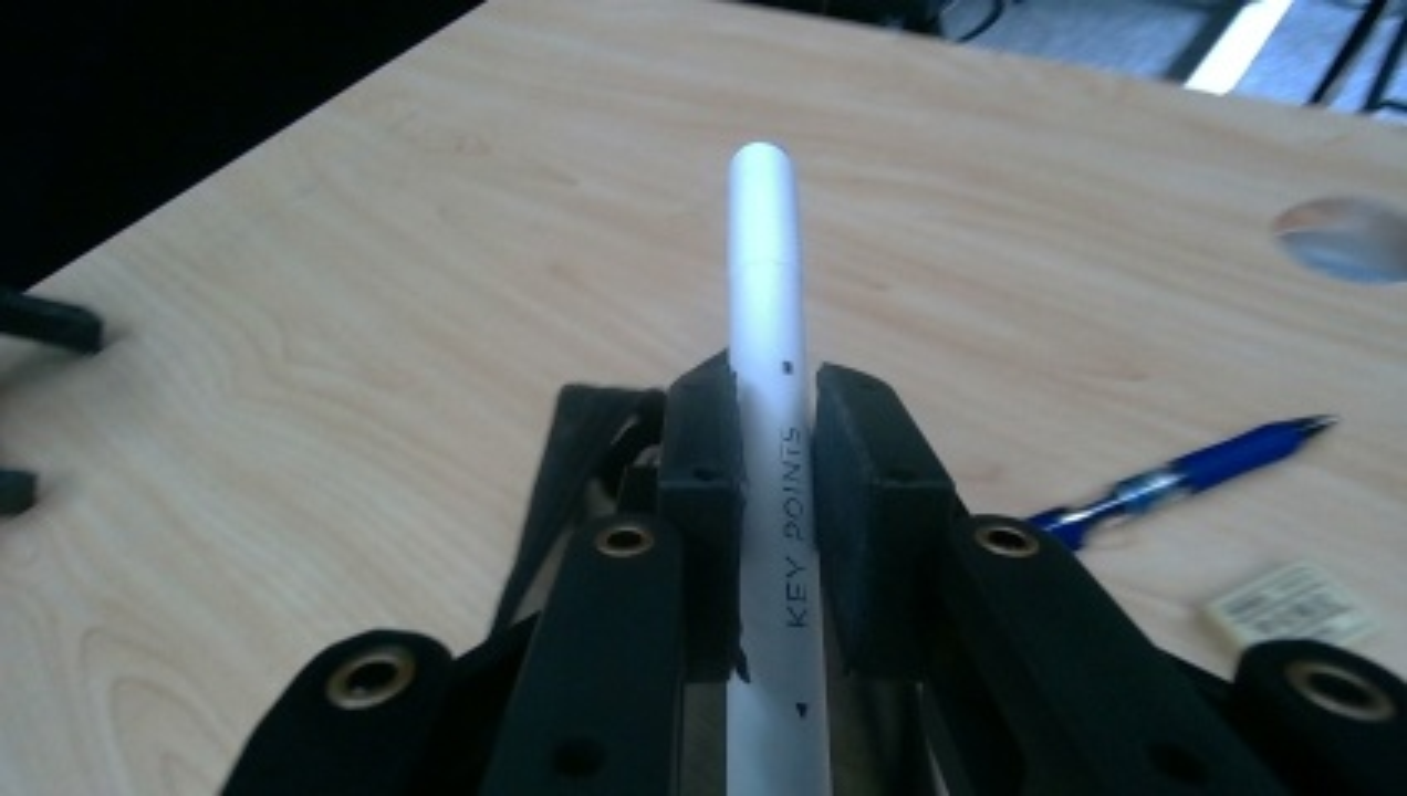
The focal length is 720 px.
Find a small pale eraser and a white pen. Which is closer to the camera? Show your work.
Small pale eraser: at (1292, 605), depth ≈ 19.4 cm
White pen: at (778, 558), depth ≈ 9.1 cm
Compare the depths: 9.1 < 19.4
Answer: white pen
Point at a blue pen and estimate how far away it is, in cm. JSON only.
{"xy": [1269, 442], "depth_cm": 21.9}
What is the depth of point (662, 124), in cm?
40.2
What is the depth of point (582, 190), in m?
0.373
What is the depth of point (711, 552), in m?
0.076
